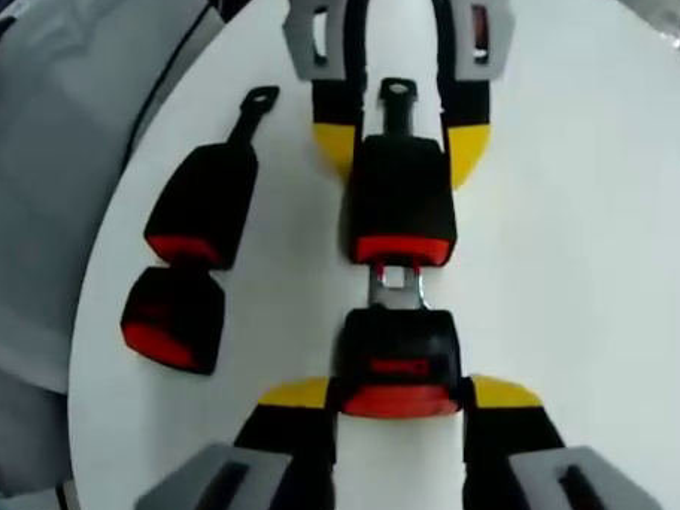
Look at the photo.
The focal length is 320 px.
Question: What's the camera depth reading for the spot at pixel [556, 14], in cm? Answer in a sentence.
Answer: The range from the camera to the spot at pixel [556, 14] is 33.8 cm.

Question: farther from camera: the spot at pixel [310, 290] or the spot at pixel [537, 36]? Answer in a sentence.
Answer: Looking at the spot at pixel [310, 290] and the spot at pixel [537, 36], the one further back is the spot at pixel [537, 36].

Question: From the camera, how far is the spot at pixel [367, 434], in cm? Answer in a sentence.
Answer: The spot at pixel [367, 434] appears at a camera distance of 12.9 cm.

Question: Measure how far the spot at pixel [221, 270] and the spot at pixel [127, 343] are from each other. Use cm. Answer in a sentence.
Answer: Measured in 3D, the distance from the spot at pixel [221, 270] to the spot at pixel [127, 343] is 6.8 cm.

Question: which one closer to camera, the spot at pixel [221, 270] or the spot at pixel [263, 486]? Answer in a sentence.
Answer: Of the spot at pixel [221, 270] and the spot at pixel [263, 486], the camera is closer to the spot at pixel [263, 486].

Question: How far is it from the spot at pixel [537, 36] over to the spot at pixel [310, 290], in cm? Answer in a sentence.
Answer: A straight line from the spot at pixel [537, 36] to the spot at pixel [310, 290] would be 42.8 cm long.

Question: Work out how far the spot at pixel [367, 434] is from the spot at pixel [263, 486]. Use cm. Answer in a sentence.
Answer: The distance separating the spot at pixel [367, 434] and the spot at pixel [263, 486] is roughly 8.9 cm.

